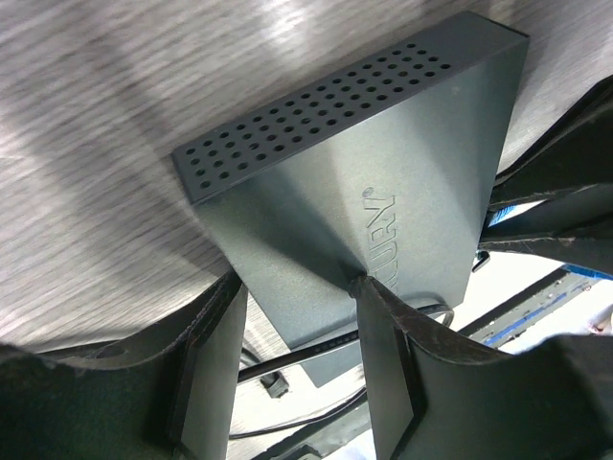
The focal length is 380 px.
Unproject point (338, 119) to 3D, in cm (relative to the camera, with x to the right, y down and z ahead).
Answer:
(0.8, -2.8, 9.5)

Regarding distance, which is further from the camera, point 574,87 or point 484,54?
point 574,87

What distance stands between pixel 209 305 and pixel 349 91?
0.069m

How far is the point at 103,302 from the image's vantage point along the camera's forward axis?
12.8cm

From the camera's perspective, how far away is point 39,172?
0.296 feet

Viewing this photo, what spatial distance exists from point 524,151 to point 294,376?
18.7cm

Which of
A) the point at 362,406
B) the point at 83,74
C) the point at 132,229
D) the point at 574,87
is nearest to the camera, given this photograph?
the point at 83,74

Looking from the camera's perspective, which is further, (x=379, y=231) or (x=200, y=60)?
(x=379, y=231)

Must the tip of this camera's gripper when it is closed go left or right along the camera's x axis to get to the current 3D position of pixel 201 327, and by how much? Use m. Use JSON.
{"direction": "left", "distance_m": 0.022}

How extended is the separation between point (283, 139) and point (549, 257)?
0.113m

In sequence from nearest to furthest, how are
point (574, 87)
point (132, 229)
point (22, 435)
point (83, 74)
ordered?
point (22, 435), point (83, 74), point (132, 229), point (574, 87)

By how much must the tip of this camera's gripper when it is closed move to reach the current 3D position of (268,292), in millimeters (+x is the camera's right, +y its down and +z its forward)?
(-10, 2, -21)

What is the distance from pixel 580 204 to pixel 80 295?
0.180m

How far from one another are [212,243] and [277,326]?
0.135 feet

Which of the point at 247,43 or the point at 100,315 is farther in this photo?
the point at 100,315

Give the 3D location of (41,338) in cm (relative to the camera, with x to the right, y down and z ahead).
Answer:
(-9.0, 3.6, 12.7)

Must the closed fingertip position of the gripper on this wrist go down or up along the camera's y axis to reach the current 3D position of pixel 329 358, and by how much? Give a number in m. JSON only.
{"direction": "down", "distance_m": 0.044}

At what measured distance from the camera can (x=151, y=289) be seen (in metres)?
0.135

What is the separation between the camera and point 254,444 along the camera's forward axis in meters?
0.310

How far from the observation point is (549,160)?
118 millimetres

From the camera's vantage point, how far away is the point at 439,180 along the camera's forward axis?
12.3 cm

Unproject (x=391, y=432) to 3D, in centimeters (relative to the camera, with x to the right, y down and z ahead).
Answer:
(1.9, 4.6, 8.6)

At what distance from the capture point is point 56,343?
0.430 ft

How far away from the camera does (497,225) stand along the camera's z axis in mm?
172

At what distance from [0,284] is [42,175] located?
39 millimetres

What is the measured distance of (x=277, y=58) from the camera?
98 mm

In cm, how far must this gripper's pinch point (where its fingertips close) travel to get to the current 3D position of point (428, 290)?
7.0
